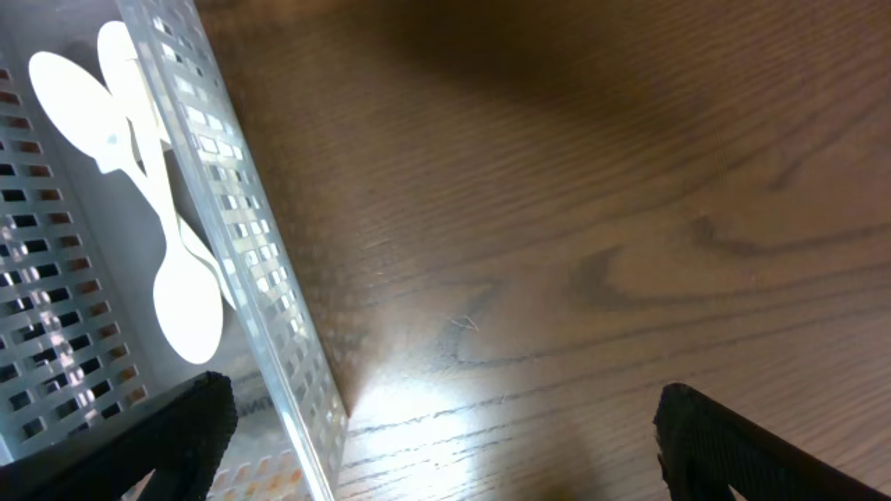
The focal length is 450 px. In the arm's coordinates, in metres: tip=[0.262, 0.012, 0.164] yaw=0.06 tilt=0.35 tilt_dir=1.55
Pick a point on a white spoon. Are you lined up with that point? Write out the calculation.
White spoon: pixel (75, 99)
Where the gripper would land: (433, 284)
Gap right in the image ≈ -0.192 m
Gap up in the image ≈ 0.102 m
Image right, in the arm's axes = (cos(yaw), sin(yaw)) = (cos(0.06), sin(0.06)) = (0.998, 0.060)
Image up, in the arm's axes = (-sin(yaw), cos(yaw)) = (-0.060, 0.998)
Move = gap right × image right + gap up × image up = -0.192 × (0.998, 0.060) + 0.102 × (-0.060, 0.998) = (-0.198, 0.090) m
New position = tip + move = (0.262, 0.012) + (-0.198, 0.090) = (0.064, 0.102) m
Length of the move = √((-0.198)² + 0.090²) = 0.217 m
Lined up (within 0.02 m)? 0.217 ≥ 0.02, so no
